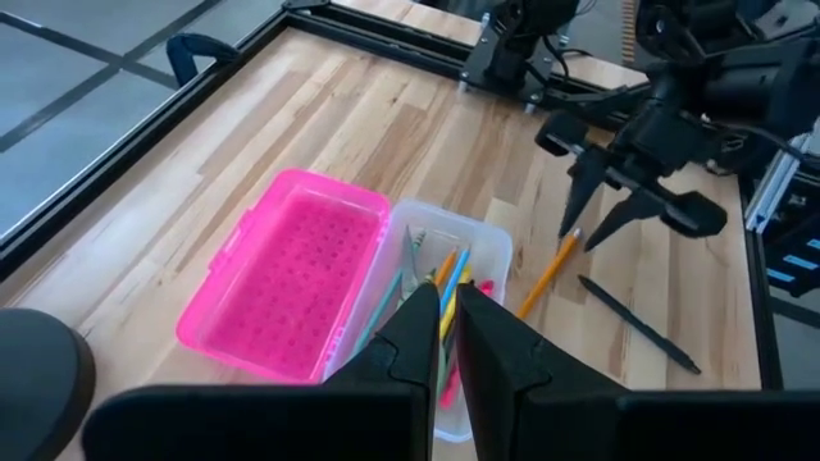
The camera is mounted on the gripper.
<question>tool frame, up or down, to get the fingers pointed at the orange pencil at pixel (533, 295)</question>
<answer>Down</answer>
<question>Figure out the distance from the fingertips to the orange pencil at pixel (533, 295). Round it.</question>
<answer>Approx. 37cm</answer>
